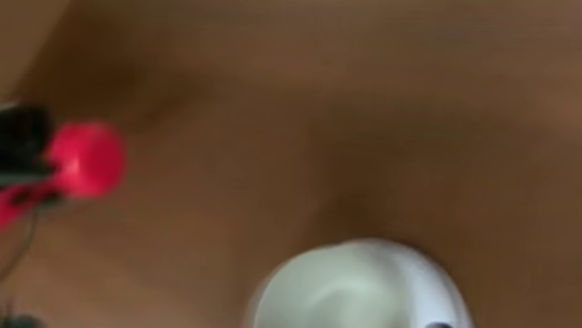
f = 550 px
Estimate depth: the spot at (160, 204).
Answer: 646 millimeters from the camera.
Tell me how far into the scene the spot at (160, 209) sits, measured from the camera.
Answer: I'd say 643 millimeters.
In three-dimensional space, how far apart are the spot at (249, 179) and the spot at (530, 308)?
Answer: approx 296 millimeters
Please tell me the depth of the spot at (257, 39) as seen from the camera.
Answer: The depth is 699 millimeters.
